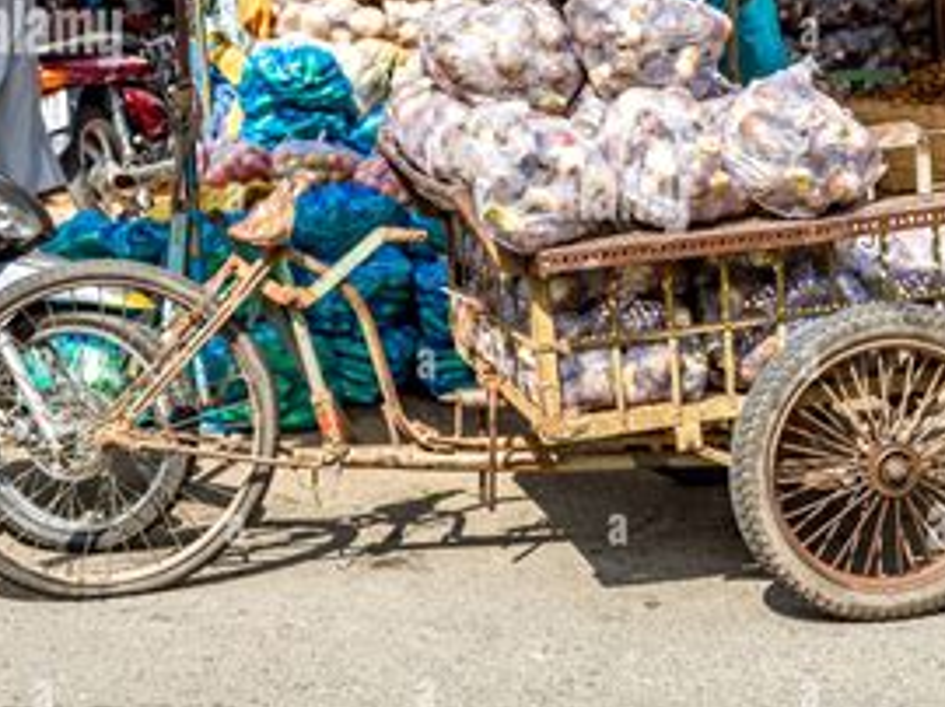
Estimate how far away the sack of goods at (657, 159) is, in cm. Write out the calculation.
Edge pixels: (653, 88), (653, 229)
Real size ≈ 34.5 cm
Size in pixels = 229 - 88 = 141 px
Focal length ≈ 2070 px
Depth = focal length × real size / size in pixels = 2070 × 34.5 / 141 = 506.5 cm
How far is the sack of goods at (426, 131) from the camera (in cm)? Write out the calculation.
Edge pixels: (437, 87), (418, 170)
Real size ≈ 22.6 cm
Size in pixels = √((437 - 418)² + (170 - 87)²) = 85 px
Depth = focal length × real size / size in pixels = 2070 × 22.6 / 85 = 550.4 cm
